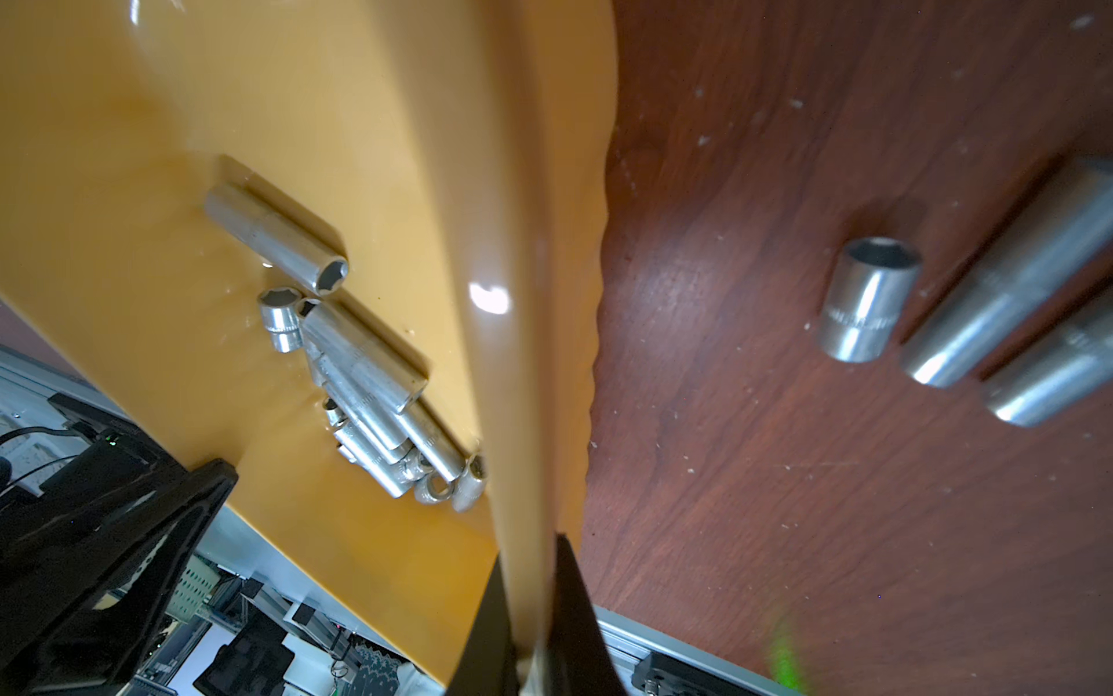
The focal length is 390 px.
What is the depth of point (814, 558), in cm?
16.8
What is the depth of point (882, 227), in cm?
8.6
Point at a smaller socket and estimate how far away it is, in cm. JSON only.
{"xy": [276, 300], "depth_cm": 16.9}
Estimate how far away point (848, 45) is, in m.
0.071
